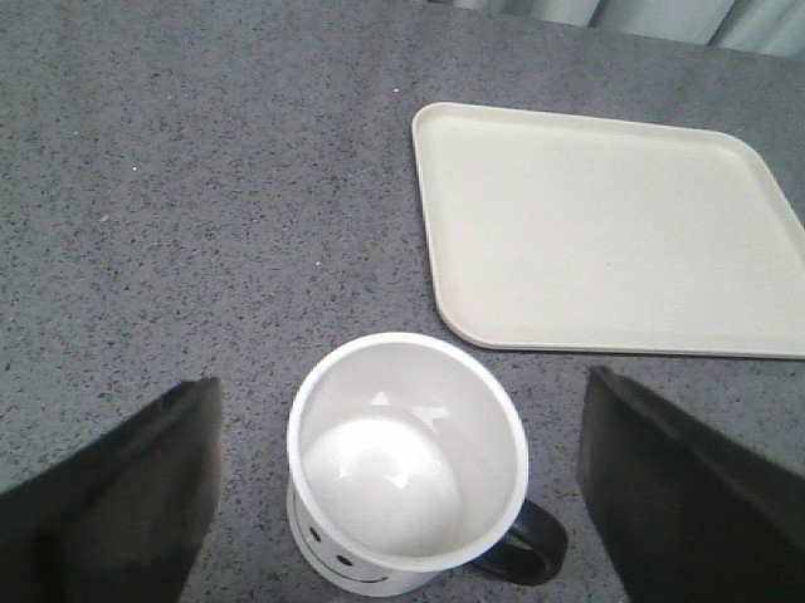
<question>Give the lateral move that would center the gripper on the mug. (in mm)</question>
<answer>Right by 6 millimetres.</answer>
<question>Camera-to-mug range?
[A] 182 millimetres
[B] 58 millimetres
[C] 323 millimetres
[D] 103 millimetres</question>
<answer>C</answer>
